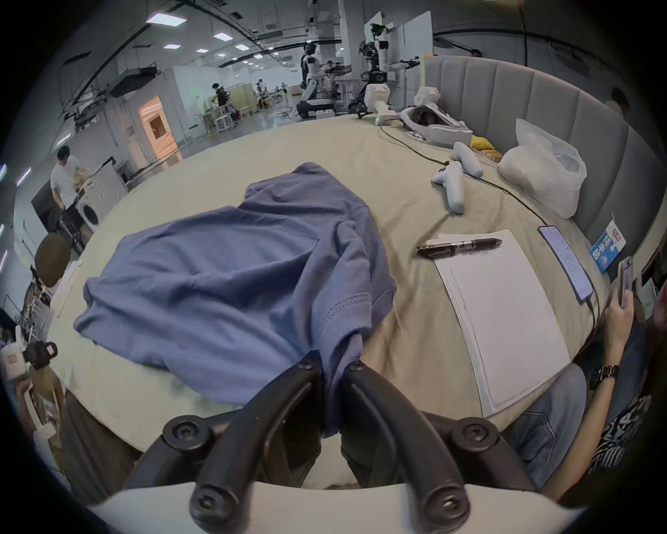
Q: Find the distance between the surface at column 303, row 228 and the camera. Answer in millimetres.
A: About 233 millimetres.
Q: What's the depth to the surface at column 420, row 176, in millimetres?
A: About 342 millimetres.
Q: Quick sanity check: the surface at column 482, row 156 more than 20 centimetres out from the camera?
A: Yes.
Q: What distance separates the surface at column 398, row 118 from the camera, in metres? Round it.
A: About 0.59 metres.
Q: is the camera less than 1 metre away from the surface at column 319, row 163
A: Yes.
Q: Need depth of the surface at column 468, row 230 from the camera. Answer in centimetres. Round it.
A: About 24 centimetres.
